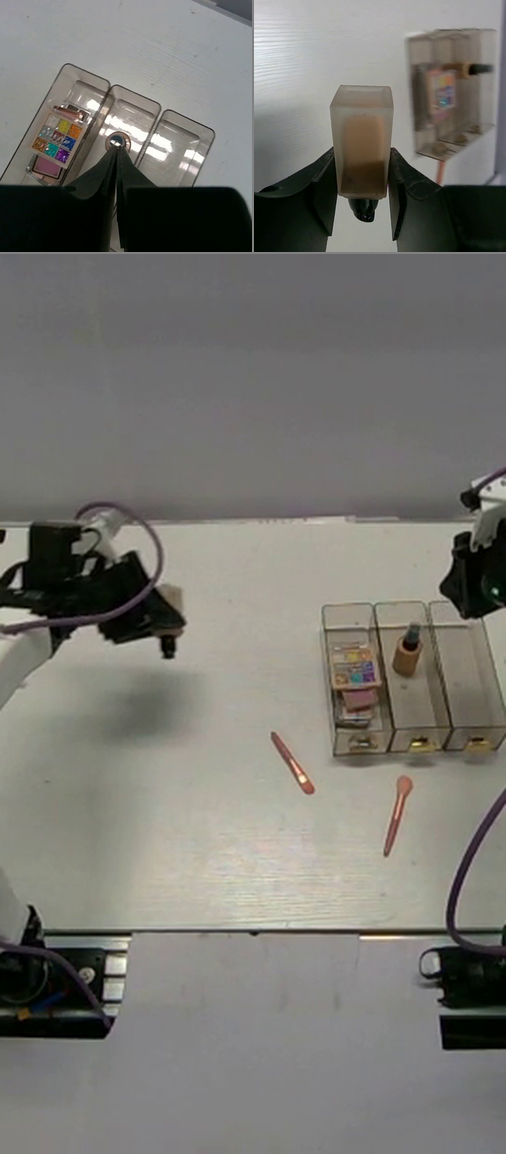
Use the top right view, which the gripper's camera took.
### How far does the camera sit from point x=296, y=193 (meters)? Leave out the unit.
0.063

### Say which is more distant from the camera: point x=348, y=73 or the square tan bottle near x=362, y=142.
point x=348, y=73

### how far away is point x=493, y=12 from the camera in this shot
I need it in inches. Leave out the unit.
23.5

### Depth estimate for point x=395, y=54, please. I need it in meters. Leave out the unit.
0.356

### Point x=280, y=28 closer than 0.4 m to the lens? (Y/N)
Y

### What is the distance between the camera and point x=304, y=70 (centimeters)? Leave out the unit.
25.4

